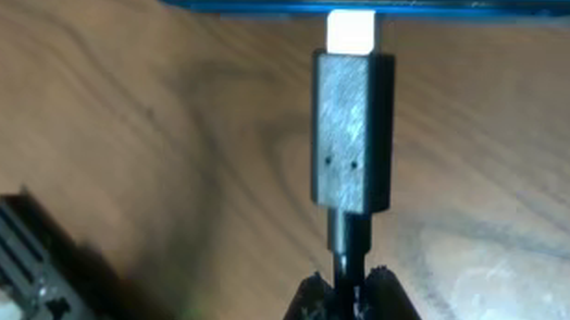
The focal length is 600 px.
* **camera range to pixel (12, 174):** 57.0 cm
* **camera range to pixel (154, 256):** 44.1 cm
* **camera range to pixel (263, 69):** 38.7 cm
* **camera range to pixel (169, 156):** 43.8 cm
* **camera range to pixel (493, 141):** 28.9 cm
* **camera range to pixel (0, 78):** 59.5 cm
